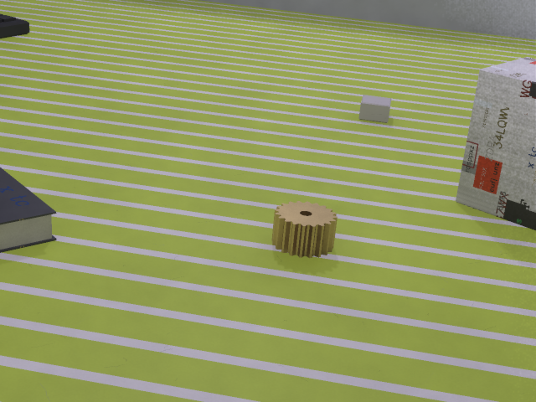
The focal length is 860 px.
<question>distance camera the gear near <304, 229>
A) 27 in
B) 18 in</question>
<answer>B</answer>
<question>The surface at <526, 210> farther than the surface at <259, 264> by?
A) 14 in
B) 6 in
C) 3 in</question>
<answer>C</answer>
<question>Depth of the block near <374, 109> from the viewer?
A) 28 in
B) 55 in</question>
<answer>A</answer>
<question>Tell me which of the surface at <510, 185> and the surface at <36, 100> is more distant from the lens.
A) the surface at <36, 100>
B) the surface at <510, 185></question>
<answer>A</answer>
